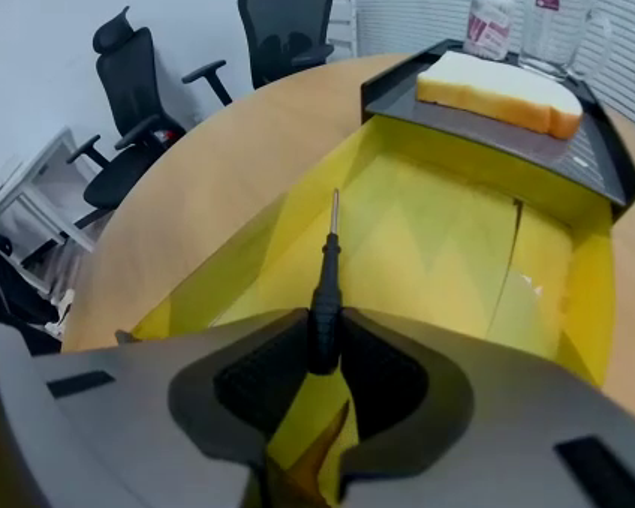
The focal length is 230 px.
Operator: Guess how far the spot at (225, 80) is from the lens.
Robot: That's 43.3in.
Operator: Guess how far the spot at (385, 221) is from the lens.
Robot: That's 6.4in.
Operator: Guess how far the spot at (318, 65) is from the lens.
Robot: That's 22.9in.
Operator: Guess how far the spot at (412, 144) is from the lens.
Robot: That's 6.3in.
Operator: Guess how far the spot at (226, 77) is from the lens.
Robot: That's 42.8in.
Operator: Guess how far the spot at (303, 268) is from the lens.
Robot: That's 6.2in.
